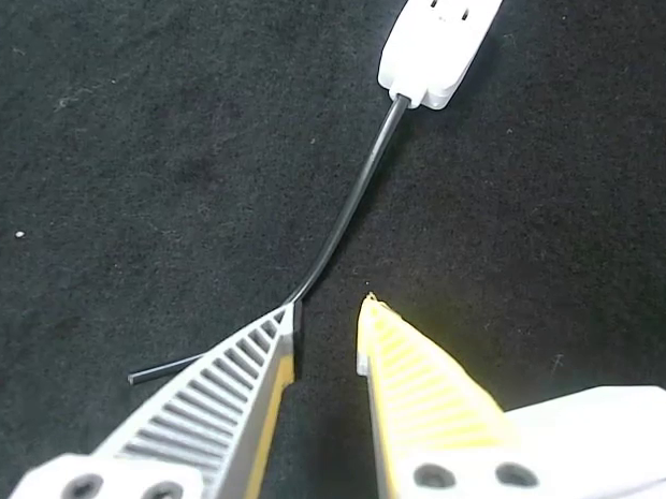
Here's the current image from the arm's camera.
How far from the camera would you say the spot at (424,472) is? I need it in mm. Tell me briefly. I'd estimate 75 millimetres.
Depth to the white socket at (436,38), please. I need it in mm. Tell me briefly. It's roughly 170 millimetres from the lens.
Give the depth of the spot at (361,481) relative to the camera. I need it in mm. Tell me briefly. It's 146 millimetres away.
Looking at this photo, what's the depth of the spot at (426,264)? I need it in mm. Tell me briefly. 165 millimetres or so.
